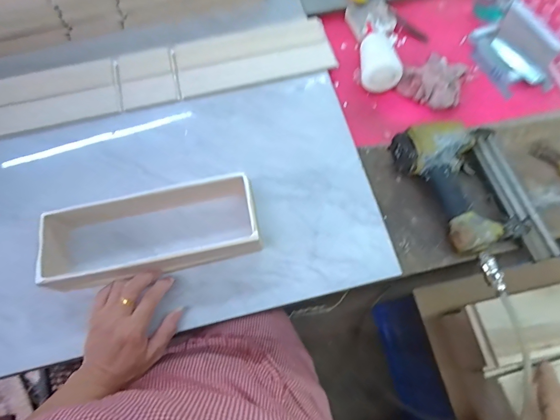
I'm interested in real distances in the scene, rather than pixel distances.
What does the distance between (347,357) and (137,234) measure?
33.51 inches

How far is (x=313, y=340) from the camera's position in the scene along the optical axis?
3.553ft

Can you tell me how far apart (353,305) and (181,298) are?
744mm

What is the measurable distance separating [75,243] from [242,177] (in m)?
0.248

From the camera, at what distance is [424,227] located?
1.691 feet

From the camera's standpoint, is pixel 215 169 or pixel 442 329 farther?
pixel 442 329

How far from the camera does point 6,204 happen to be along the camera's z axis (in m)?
0.520

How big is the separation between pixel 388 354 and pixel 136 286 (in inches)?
33.87

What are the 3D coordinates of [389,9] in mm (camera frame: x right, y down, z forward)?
(210, -385, 671)

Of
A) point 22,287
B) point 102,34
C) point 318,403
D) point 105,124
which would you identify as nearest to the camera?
point 22,287

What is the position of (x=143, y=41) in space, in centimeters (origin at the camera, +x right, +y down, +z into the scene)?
(-26.1, -32.2, 66.9)

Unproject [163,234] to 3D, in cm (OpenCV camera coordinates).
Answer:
(-17.3, 3.6, 51.8)

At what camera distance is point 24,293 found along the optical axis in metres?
0.473

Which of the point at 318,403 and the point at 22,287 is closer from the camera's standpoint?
the point at 22,287

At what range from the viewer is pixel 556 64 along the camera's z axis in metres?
0.624

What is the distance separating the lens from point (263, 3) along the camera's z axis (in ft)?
2.250

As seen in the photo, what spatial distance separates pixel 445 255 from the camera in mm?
498

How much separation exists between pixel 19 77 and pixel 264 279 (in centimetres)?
56.1

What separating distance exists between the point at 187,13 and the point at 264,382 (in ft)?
2.172

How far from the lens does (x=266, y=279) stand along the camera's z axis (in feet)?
1.584

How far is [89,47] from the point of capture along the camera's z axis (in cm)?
66.1

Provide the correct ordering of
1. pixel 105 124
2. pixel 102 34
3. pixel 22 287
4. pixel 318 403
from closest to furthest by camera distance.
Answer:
pixel 22 287, pixel 318 403, pixel 105 124, pixel 102 34
